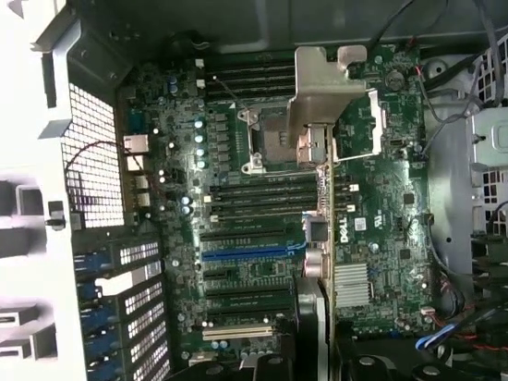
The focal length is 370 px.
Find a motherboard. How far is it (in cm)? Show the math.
Position in the image: (232, 198)
Endpoints: (138, 214), (427, 191)
Size in the image = √((427 - 138)² + (214 - 191)²) = 290 px
Actual size ≈ 30.1 cm
Depth = focal length · actual size / size in the image = 370 · 30.1 / 290 = 38.4 cm
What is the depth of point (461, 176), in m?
0.396
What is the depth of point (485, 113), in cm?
30.0
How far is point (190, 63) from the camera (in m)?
0.373
